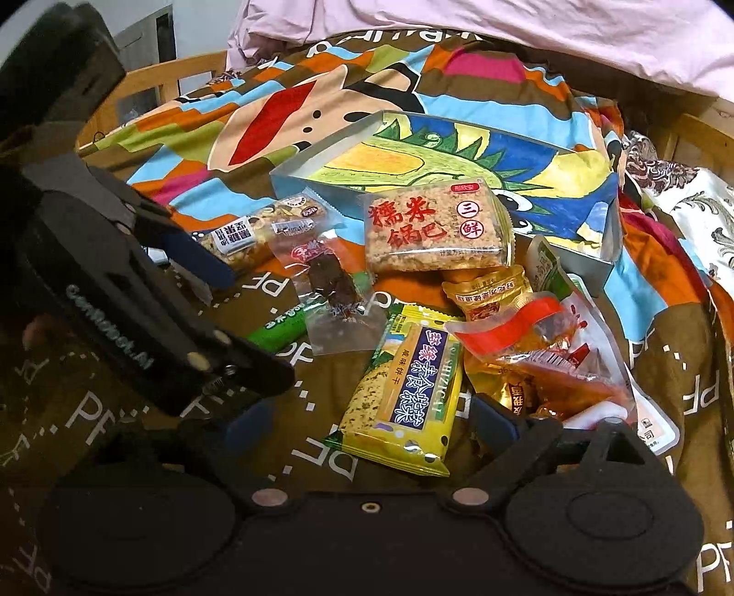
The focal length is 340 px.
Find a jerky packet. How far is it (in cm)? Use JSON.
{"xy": [342, 315], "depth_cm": 20.0}
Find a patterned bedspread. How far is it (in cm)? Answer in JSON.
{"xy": [202, 156], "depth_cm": 40.8}
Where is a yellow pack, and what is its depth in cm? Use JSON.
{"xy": [401, 412], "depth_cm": 15.9}
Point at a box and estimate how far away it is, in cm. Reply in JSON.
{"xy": [307, 164], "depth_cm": 39.1}
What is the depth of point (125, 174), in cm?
33.8
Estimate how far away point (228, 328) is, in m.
0.220
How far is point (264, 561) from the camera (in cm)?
4.0
